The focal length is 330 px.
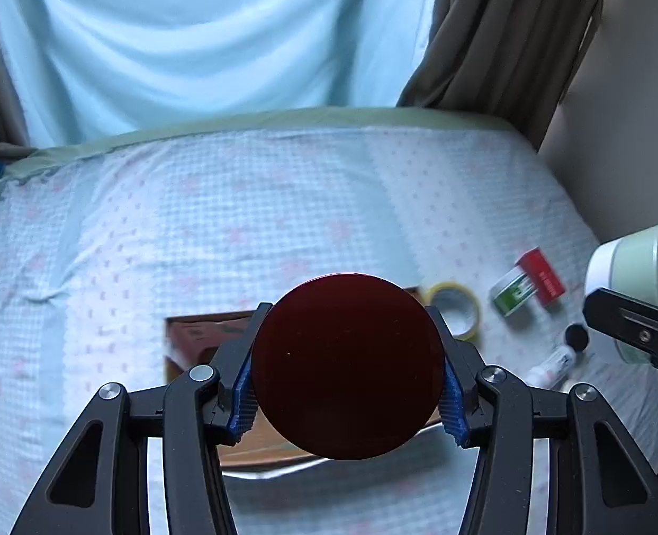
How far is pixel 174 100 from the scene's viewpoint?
80.4 cm

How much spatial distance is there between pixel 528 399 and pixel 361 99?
1.06 meters

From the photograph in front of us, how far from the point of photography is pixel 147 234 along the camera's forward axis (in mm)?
512

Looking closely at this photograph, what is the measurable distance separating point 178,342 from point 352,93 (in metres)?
0.89

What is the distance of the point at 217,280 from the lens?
48.6 cm

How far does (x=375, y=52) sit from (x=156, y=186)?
0.72 metres

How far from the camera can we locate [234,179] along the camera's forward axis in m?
0.59

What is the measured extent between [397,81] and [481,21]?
39.8cm

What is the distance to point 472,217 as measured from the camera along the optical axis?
0.59m

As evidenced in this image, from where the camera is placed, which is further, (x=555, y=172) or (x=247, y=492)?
(x=555, y=172)

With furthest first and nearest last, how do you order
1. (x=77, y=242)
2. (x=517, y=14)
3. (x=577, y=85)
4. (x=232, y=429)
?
(x=577, y=85)
(x=517, y=14)
(x=77, y=242)
(x=232, y=429)

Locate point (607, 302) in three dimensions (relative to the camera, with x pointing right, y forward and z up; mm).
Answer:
(133, 114, -22)

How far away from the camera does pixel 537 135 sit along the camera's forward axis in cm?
83.6

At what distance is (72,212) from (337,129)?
61.0 cm

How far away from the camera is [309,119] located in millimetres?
690

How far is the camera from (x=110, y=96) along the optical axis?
0.72 metres

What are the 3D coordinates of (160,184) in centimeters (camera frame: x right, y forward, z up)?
(-33.6, 56.7, 15.4)

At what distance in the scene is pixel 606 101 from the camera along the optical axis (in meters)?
0.57

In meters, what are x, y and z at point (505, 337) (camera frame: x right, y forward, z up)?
(0.288, 0.475, -0.122)

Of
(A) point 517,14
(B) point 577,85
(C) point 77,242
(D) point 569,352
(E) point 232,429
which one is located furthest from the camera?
(B) point 577,85

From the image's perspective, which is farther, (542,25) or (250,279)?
(542,25)

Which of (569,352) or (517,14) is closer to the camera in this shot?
(569,352)

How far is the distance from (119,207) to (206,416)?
0.61m
